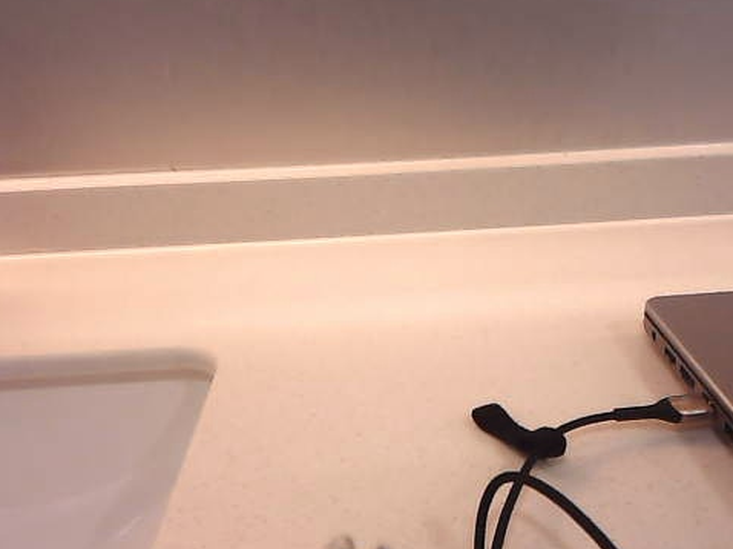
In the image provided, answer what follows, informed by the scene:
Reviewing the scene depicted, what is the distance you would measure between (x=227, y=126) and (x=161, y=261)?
0.106 meters

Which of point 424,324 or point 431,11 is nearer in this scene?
point 424,324

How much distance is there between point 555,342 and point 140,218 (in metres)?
0.312

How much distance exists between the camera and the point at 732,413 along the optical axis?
26.6cm

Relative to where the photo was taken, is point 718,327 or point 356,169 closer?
point 718,327

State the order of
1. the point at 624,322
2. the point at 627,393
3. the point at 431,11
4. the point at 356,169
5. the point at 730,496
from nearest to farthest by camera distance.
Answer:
the point at 730,496, the point at 627,393, the point at 624,322, the point at 431,11, the point at 356,169

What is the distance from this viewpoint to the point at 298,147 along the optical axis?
51.0cm

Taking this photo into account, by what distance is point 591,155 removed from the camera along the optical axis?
0.504 m

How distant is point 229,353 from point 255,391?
0.044 metres

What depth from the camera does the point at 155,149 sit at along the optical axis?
511 mm

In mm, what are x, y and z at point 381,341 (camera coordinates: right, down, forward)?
(8, 37, 380)

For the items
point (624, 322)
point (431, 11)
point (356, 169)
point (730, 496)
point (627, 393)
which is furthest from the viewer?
point (356, 169)

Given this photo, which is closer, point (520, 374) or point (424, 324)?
point (520, 374)

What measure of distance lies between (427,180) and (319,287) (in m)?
0.120

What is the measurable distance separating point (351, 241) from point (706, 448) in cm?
30.1

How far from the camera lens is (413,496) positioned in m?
0.268

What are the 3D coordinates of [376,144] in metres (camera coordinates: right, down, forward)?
(0.008, -0.094, 0.508)

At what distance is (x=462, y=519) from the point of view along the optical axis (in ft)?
0.833

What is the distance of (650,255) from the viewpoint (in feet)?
1.505

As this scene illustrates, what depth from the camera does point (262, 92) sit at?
49.2 cm

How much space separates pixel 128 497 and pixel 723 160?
0.449 metres

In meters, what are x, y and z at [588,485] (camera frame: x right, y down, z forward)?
(0.086, 0.083, 0.264)

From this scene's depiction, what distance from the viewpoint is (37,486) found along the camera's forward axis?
0.987 ft
